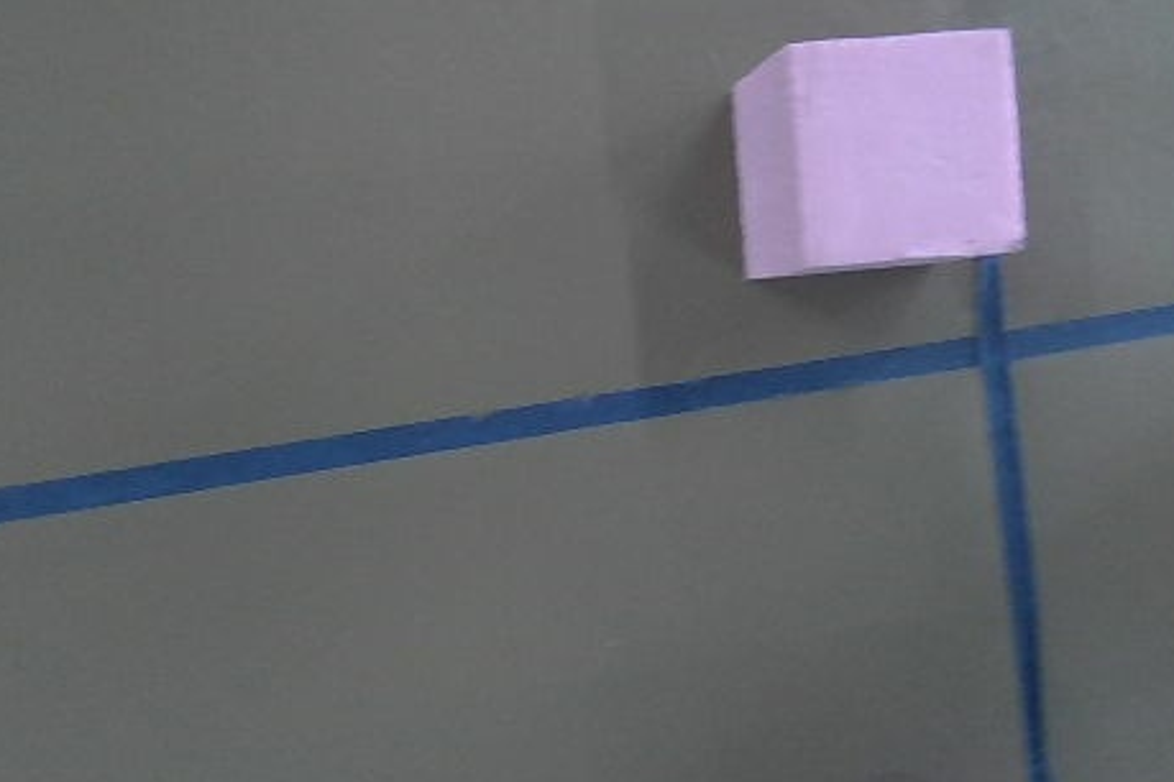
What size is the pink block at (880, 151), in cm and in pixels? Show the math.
Real span ~ 8.0 cm
Edge pixels: (737, 163), (1015, 141)
Span in the image = sqrt((1015 - 737)**2 + (163 - 141)**2) = 279 px
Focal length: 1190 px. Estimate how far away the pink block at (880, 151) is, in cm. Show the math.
Distance = focal length * real span / span in the image = 1190 * 8.0 / 279 = 34.1 cm
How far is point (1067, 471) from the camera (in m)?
0.387
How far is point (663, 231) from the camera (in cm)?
36.7
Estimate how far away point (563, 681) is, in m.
0.362
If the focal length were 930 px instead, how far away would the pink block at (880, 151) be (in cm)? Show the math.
Distance = focal length * real span / span in the image = 930 * 8.0 / 279 = 26.7 cm
